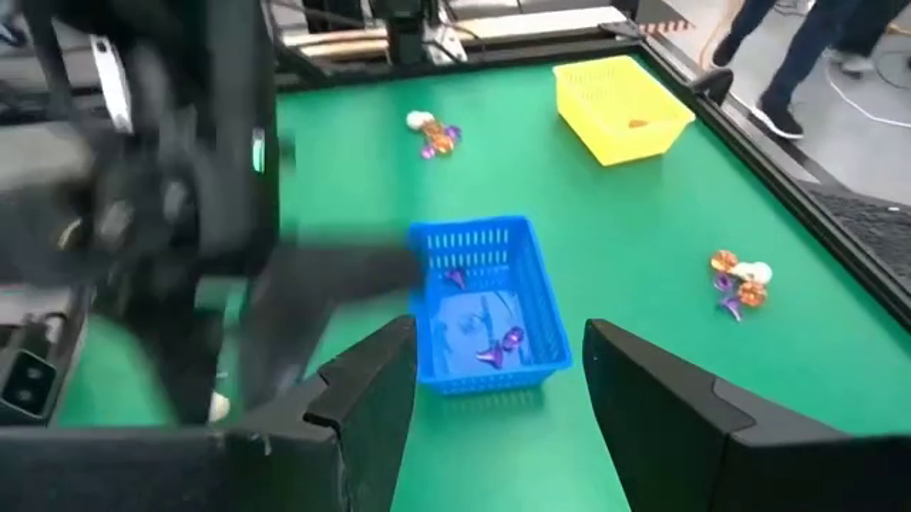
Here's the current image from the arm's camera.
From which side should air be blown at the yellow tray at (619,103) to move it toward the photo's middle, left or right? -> Right.
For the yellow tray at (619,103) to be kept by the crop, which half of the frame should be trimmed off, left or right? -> Left.
